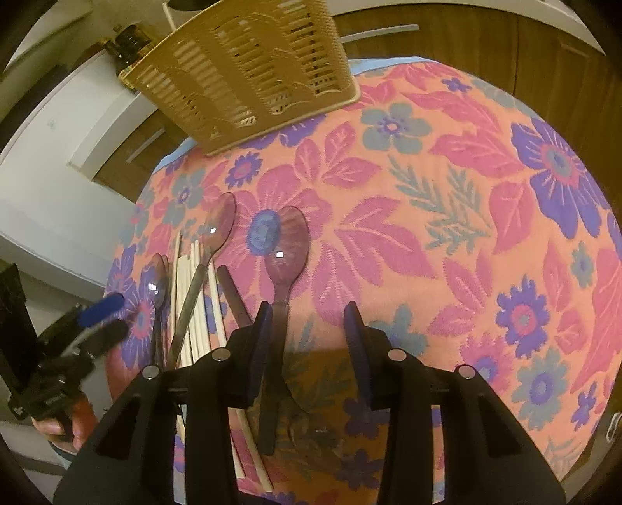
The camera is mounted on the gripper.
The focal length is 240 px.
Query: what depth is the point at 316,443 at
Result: 11.0 cm
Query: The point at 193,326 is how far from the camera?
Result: 16.7 cm
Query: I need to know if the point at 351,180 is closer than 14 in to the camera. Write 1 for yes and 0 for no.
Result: 1
